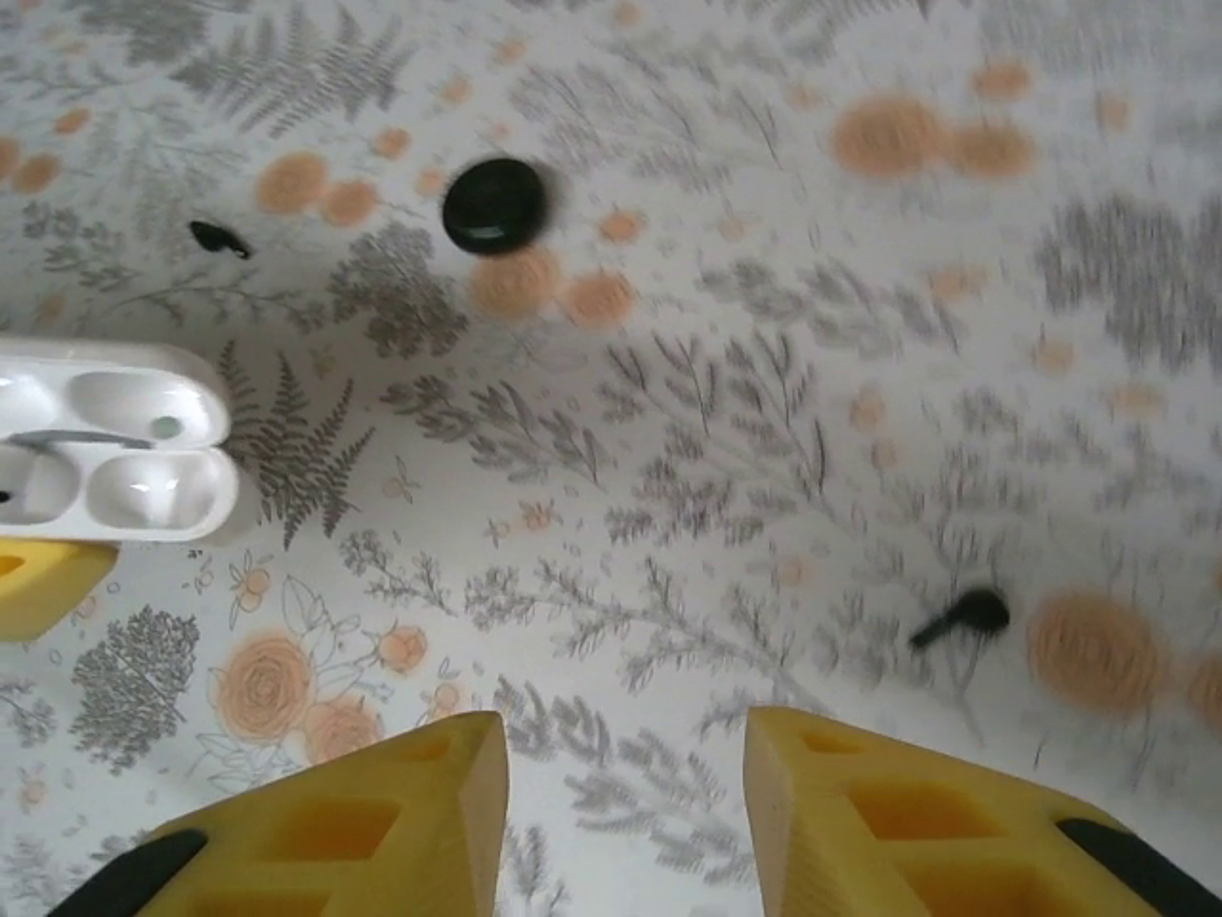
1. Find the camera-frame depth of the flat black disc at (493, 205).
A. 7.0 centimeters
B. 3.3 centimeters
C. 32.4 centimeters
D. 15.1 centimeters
C
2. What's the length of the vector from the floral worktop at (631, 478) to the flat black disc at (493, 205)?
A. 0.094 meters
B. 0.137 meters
B
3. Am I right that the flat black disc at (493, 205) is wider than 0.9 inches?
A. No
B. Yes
B
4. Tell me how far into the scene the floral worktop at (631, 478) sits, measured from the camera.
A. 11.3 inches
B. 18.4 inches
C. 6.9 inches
A
